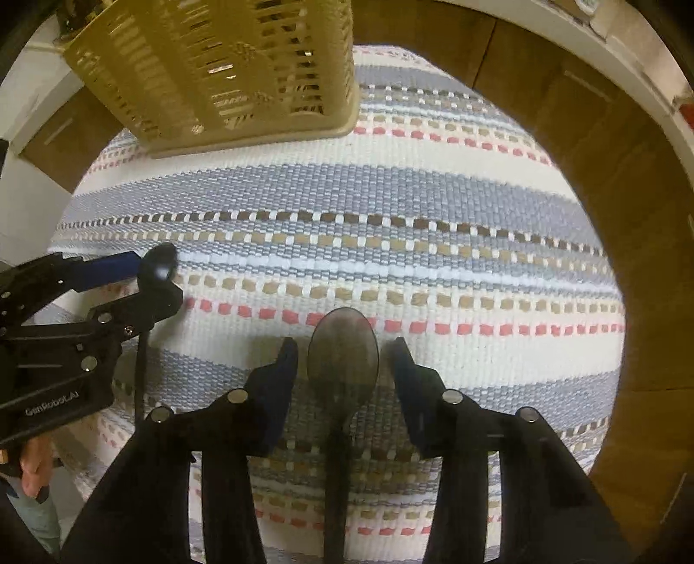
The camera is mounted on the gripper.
Input: Please identify which of the point at <349, 188> and the point at <529, 100> is nearest the camera.
Output: point at <349, 188>
Input: Work out how far the grey spoon at <343, 355> is from the camera's viewpoint. [centimetres]
Output: 12.1
Input: In the actual world, the point at <349, 188> is how far from the grey spoon at <343, 355>? [centimetres]
Output: 9.4
